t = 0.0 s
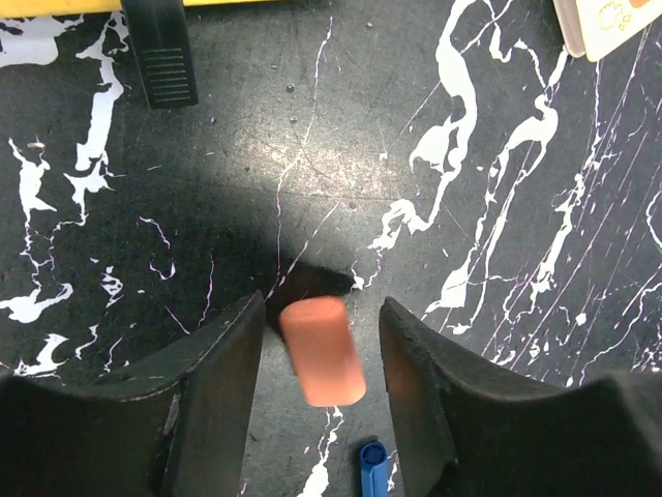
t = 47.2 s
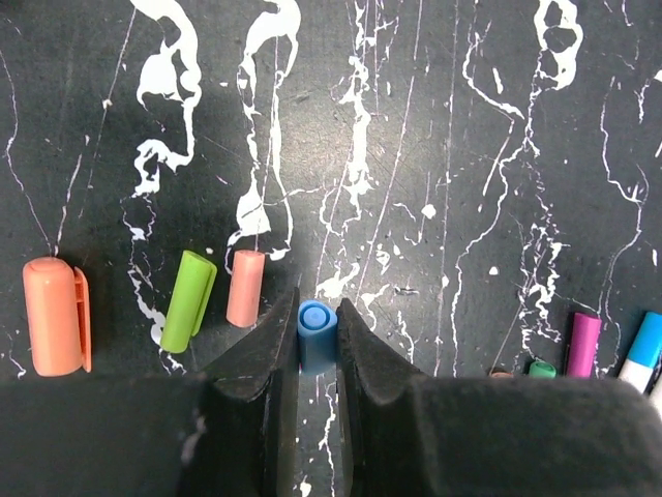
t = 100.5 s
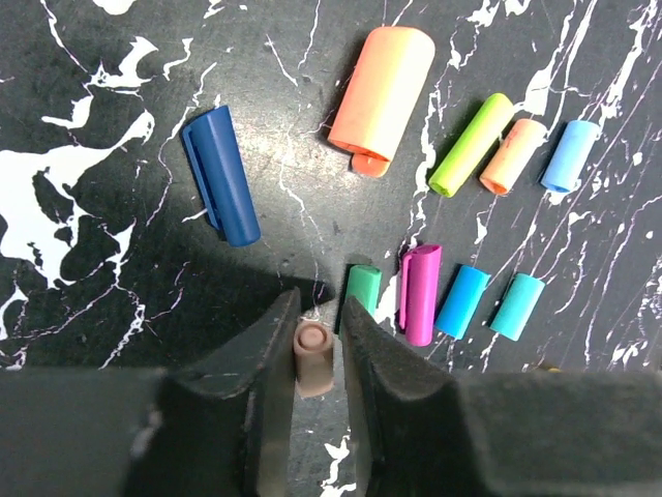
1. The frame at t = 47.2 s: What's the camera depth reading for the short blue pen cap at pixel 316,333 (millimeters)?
About 122 mm from the camera.
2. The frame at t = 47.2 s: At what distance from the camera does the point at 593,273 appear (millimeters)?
It's roughly 216 mm from the lens.
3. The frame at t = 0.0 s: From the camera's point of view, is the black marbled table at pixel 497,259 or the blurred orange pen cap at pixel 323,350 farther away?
the black marbled table
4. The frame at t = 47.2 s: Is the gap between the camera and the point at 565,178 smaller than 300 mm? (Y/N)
Y.
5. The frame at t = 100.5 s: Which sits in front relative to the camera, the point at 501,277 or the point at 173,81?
The nearer one is the point at 173,81.
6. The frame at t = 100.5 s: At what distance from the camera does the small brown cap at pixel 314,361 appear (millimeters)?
Close to 134 mm.
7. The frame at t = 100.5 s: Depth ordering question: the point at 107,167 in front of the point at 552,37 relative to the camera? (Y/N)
Y.
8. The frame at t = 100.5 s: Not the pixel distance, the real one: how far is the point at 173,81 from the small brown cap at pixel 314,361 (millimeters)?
97 mm
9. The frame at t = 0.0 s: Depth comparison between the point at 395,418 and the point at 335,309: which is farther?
That's the point at 335,309.
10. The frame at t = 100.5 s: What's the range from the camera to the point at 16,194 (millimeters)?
110 mm or so.
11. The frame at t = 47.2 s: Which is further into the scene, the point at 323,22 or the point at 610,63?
The point at 610,63 is the farther one.
